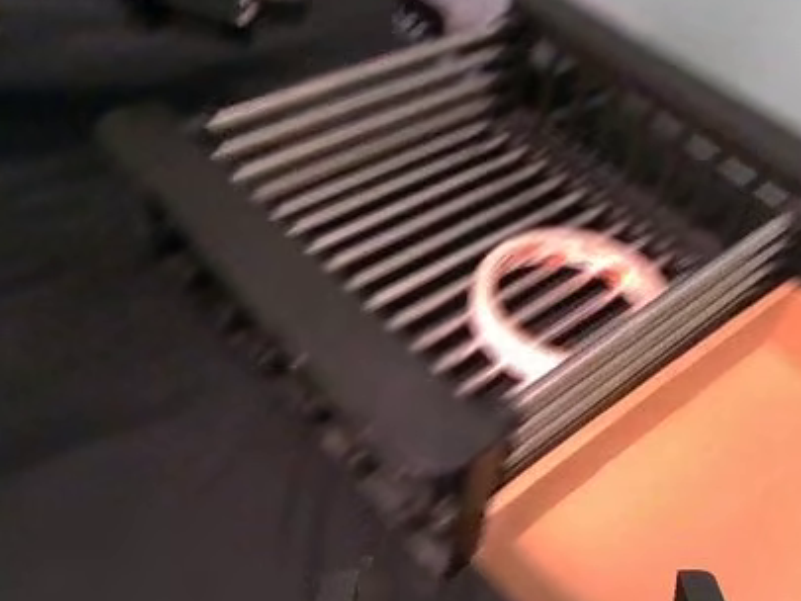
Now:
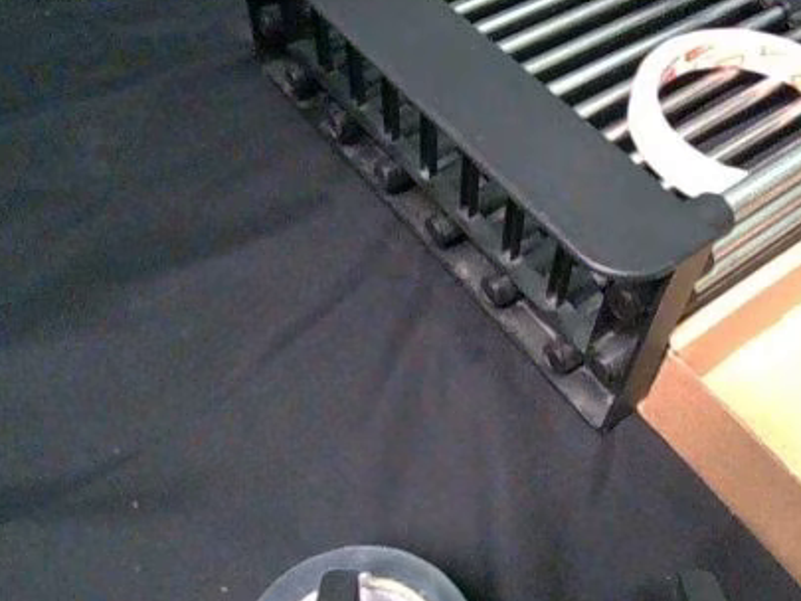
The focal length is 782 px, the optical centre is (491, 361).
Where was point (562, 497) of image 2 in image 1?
out of view
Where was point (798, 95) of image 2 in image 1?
[613, 281]
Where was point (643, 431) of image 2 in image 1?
[477, 580]
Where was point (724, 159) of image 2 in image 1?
[550, 340]
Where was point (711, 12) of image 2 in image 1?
[543, 212]
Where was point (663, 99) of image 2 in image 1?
[500, 290]
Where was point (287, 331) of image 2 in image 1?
[178, 501]
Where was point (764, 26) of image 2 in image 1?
[586, 223]
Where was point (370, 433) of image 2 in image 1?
[248, 590]
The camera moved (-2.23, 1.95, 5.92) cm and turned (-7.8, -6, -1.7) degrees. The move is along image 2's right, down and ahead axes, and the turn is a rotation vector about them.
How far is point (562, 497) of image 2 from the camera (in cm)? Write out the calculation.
Same point in image 1: out of view, so can't triangulate
Depth by eye: about 23.0 cm
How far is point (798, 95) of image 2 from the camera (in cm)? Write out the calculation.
Same point in image 1: (613, 281)
Lens distortion: small
With the camera's turn undone = (613, 281) rotated by (7.8, 6, 1.7) degrees = (707, 173)
Disparity in x = 707 - 798 = -91 px
Pixels from centre = 707 - 491 = 216 px
Depth = (focal length * move right - pixels from centre * move ahead) / disparity = (782 * (-2.23) - 216 * 5.92) / (-91) = (-1743.86 - 1278.72) / (-91) = -3022.58 / (-91) = 33.2 cm
